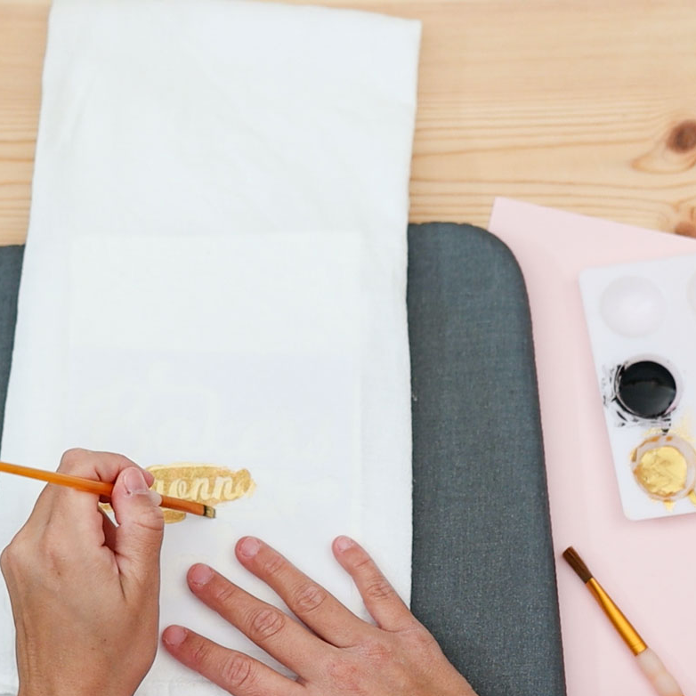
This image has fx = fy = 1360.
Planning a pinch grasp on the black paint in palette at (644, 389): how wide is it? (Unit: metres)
0.039 metres
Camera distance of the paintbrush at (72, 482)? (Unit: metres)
0.761 metres
